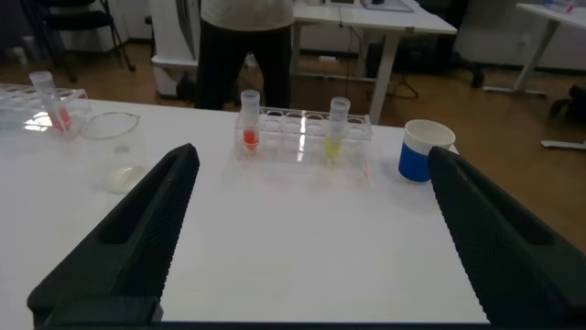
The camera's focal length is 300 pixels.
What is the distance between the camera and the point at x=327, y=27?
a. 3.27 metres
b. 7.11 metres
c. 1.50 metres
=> a.
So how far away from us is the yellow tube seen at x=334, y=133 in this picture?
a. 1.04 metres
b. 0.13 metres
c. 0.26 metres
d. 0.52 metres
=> d.
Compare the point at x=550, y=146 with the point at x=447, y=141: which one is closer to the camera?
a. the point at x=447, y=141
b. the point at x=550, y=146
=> a.
